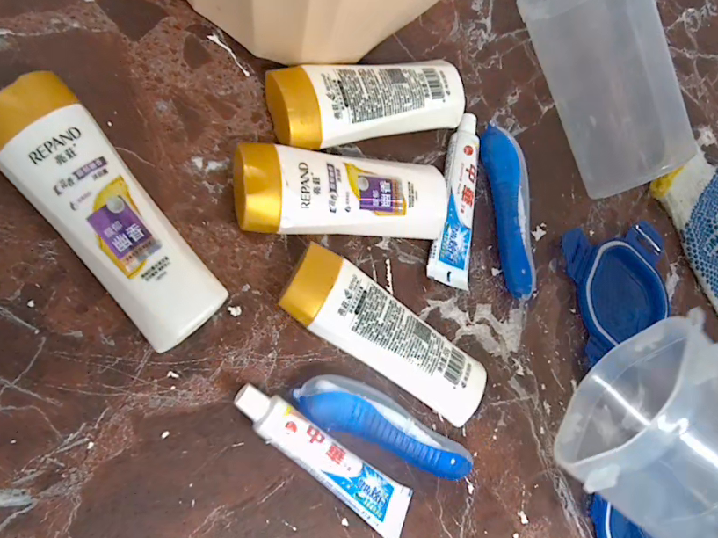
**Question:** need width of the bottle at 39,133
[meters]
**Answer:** About 0.038 m

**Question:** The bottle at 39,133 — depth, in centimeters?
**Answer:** About 24.4 cm

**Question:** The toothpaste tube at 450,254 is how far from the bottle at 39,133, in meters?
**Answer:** About 0.217 m

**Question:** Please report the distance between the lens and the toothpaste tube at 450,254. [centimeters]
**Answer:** About 35.4 cm

